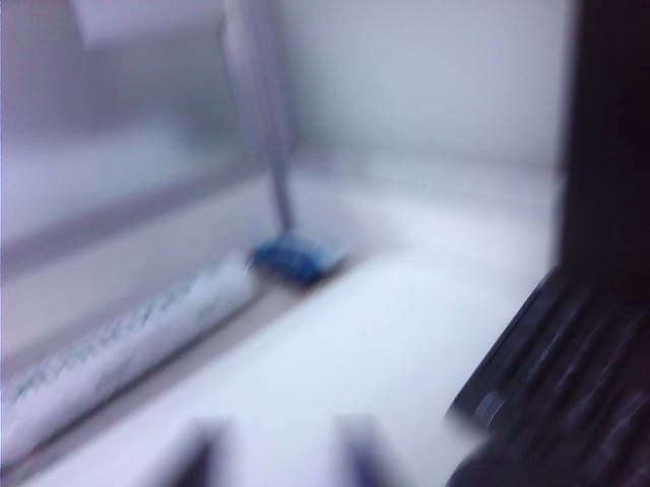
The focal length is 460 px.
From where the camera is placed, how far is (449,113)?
496mm

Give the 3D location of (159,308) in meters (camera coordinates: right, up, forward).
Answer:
(-0.190, -0.075, 0.517)

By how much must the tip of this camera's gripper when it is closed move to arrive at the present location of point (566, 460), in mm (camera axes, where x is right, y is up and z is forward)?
(148, -92, 178)

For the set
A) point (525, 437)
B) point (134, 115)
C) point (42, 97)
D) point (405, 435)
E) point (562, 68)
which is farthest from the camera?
point (134, 115)

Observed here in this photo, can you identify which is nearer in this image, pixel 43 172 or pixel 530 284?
pixel 530 284

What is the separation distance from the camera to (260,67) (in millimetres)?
641

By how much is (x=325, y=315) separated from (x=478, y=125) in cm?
25.2

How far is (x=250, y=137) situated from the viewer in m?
0.691

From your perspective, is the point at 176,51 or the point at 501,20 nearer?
the point at 501,20

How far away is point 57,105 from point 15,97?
4.1 cm

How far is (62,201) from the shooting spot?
55.4cm

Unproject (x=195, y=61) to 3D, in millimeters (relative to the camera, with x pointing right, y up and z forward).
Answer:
(-182, 243, 623)

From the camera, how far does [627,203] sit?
0.325 m

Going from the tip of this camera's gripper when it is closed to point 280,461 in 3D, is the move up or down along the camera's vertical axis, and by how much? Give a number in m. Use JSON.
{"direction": "down", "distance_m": 0.119}

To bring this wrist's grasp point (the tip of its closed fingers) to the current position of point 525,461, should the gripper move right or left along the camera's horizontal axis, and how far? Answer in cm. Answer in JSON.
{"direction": "right", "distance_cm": 12.7}

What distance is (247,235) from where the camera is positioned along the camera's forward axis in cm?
68.3

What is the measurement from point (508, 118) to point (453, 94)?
0.065 meters

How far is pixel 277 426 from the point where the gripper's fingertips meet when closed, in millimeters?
284

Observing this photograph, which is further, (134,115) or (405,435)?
(134,115)

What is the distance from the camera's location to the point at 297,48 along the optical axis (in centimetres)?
62.3

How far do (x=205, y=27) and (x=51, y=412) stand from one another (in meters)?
0.490

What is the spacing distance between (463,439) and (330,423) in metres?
0.097

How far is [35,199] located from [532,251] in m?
0.541

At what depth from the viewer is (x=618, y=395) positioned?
29.0 cm

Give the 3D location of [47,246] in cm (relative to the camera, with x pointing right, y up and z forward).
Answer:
(-32.2, -0.5, 52.7)

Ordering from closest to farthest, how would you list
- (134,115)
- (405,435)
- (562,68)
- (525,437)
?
(525,437) < (405,435) < (562,68) < (134,115)

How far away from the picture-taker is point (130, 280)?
58.1 centimetres
